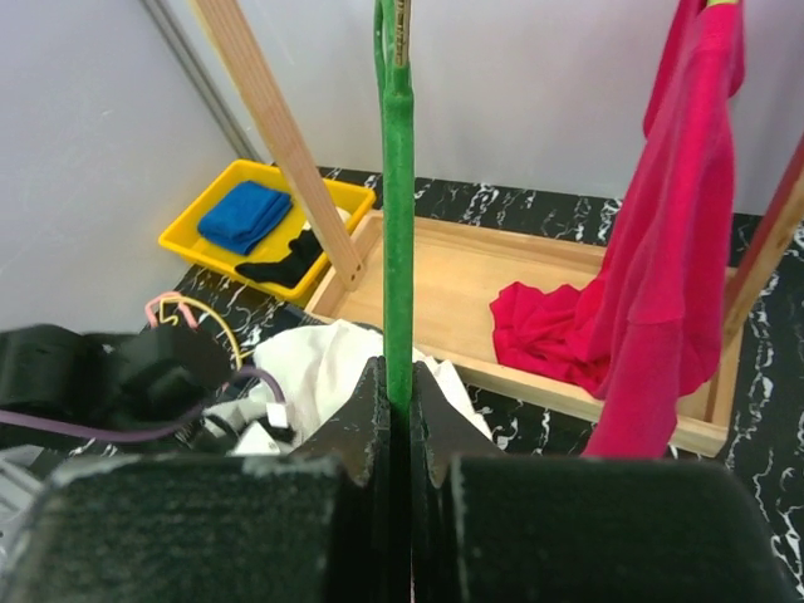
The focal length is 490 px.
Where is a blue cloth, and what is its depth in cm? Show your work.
Pixel: (249, 212)
Endpoints: (217, 244), (271, 190)
Size in pixels = √((271 - 217)² + (244 - 190)²) = 76 px
Real size ≈ 15.0 cm
Distance = focal length × real size / size in pixels = 490 × 15.0 / 76 = 96.7 cm
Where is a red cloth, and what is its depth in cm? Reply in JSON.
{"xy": [635, 338], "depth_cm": 25.7}
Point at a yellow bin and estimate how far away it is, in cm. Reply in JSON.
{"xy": [182, 239], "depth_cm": 96.8}
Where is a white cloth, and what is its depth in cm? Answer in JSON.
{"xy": [317, 363], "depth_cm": 56.3}
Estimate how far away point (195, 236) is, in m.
0.989
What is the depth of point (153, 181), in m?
0.923
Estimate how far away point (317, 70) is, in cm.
82.9
